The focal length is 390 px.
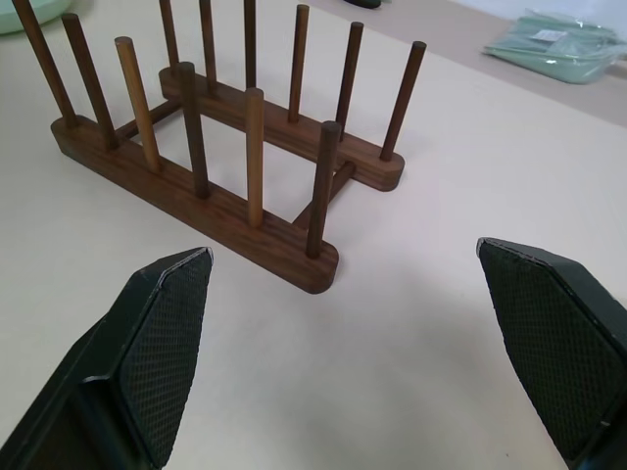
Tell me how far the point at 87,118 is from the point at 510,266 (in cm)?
28.4

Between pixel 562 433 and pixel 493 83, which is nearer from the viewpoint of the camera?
pixel 562 433

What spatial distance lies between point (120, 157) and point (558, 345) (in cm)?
25.0

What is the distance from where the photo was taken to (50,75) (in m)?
0.234

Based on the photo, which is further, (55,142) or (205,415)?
(55,142)

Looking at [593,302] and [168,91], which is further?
[168,91]

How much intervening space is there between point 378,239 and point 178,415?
0.178 meters

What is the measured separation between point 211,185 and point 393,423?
0.160 m

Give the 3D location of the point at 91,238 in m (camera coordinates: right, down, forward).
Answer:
(-0.128, 0.002, 0.227)

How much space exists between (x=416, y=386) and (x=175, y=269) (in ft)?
0.451

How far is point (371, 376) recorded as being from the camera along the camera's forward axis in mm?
178

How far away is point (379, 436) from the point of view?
16.1 centimetres

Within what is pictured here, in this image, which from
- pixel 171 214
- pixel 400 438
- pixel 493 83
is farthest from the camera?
pixel 493 83

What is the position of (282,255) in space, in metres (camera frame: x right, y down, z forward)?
(-0.013, 0.011, 0.201)

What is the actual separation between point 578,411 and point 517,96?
15.66 inches

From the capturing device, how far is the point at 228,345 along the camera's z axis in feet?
0.608

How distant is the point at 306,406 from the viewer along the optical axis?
16.8 cm

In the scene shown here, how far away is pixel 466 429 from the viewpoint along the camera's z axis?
0.534ft

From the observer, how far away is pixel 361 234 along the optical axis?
240 mm

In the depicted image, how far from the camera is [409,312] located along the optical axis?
0.202 metres

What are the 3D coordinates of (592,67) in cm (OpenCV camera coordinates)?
(31.5, -18.6, 42.3)

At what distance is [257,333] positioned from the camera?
0.628 feet

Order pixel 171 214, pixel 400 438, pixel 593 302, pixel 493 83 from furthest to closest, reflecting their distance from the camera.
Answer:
1. pixel 493 83
2. pixel 171 214
3. pixel 400 438
4. pixel 593 302
